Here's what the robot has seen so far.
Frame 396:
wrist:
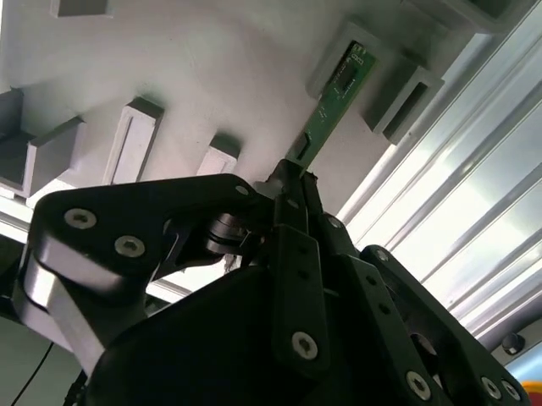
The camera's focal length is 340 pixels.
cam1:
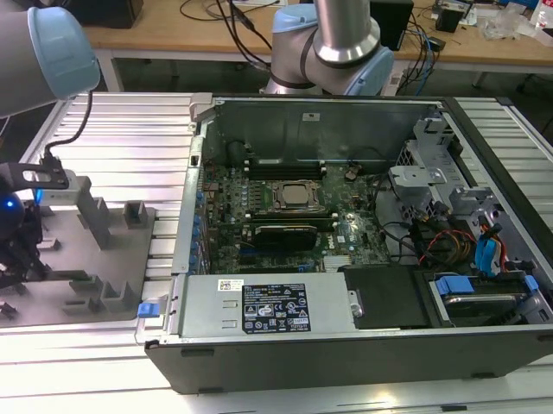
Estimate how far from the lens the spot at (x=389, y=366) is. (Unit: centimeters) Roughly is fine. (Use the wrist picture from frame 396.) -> 7
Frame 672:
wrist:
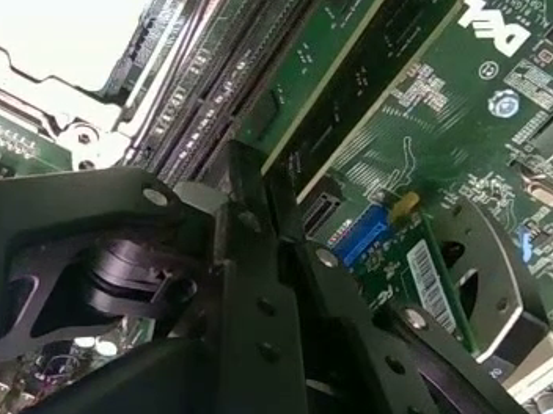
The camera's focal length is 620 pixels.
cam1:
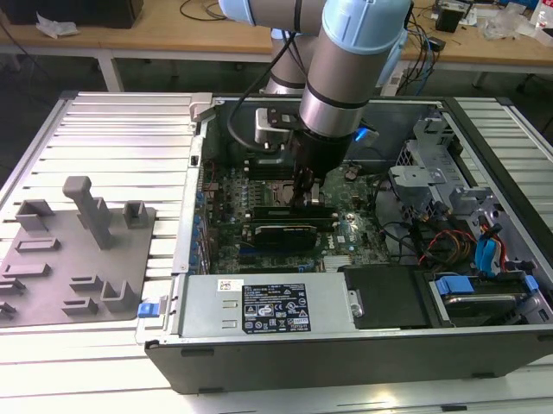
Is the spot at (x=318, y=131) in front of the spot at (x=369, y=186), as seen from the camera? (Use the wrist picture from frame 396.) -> Yes
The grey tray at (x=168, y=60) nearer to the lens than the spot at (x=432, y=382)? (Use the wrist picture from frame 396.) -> No
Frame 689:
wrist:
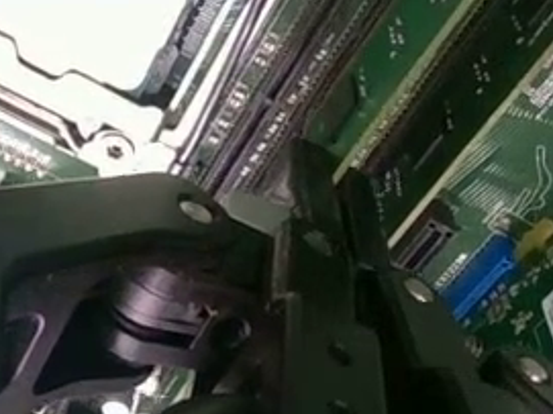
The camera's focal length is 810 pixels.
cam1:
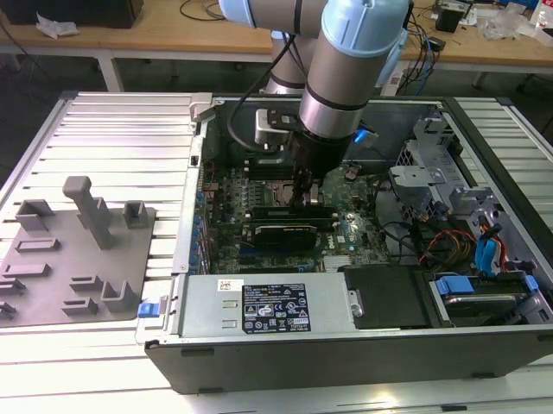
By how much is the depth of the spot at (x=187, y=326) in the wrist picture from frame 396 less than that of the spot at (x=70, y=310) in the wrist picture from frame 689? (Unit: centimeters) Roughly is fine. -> 4
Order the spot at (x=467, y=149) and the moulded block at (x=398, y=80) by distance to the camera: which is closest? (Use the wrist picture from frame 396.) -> moulded block at (x=398, y=80)
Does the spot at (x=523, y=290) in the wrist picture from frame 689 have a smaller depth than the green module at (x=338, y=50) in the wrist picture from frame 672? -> No
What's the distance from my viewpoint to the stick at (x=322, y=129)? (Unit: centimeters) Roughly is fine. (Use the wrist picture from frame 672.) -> 16
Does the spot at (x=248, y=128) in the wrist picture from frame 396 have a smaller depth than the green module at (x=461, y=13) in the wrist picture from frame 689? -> No
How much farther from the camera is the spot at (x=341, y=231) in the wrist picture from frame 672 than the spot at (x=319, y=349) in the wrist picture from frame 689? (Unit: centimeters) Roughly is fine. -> 12
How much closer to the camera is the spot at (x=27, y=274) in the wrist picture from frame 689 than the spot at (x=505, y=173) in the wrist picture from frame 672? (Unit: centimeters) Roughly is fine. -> 11
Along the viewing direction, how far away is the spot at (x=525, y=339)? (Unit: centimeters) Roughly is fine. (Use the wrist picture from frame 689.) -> 17
